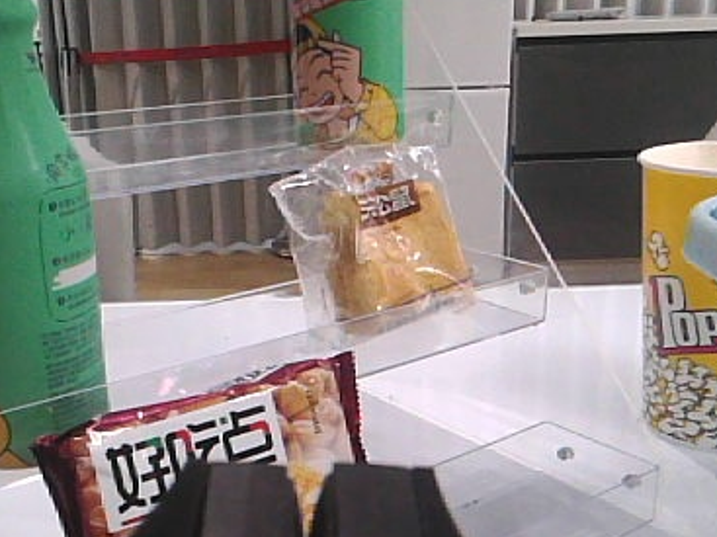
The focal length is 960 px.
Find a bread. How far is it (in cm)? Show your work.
Pixel: (385, 241)
Edges: (293, 253), (448, 204)
Size in the image = √((448 - 293)² + (253 - 204)²) = 163 px
Physical size ≈ 9.2 cm
Distance from the camera = focal length · physical size / size in the image = 960 · 9.2 / 163 = 54.2 cm
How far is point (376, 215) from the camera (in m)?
0.507
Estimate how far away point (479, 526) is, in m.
0.521
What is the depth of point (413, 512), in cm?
10.3
